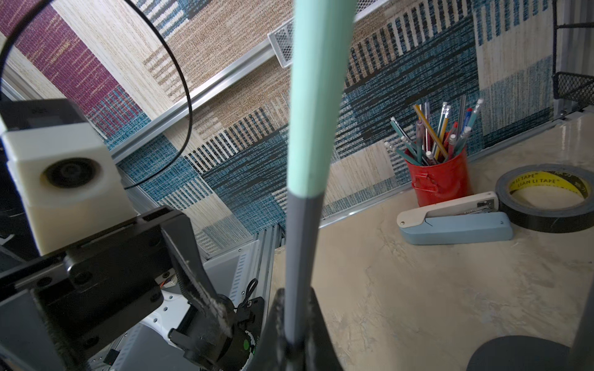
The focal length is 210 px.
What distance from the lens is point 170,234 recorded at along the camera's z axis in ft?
0.48

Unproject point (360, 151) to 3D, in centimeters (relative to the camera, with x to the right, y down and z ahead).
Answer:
(16.8, -7.7, 52.5)

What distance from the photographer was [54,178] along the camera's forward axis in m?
0.10

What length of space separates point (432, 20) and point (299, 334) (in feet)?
1.74

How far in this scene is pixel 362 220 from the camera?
0.49 metres

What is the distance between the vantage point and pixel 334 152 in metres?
0.53

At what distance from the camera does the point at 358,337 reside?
324 mm

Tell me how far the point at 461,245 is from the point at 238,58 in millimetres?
520

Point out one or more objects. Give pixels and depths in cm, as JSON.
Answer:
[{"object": "pencil tin", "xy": [440, 183], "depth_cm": 35.5}]

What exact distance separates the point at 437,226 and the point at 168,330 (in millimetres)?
458

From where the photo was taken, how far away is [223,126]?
50.6cm

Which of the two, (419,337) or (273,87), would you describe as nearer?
(419,337)

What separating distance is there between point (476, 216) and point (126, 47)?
704 mm

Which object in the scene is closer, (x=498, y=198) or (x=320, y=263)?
(x=498, y=198)

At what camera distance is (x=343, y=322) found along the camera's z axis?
351mm

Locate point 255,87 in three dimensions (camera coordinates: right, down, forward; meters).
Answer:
(-0.084, -0.196, 0.458)

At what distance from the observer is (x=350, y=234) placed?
48.0 centimetres

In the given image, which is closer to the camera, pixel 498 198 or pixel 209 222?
pixel 498 198
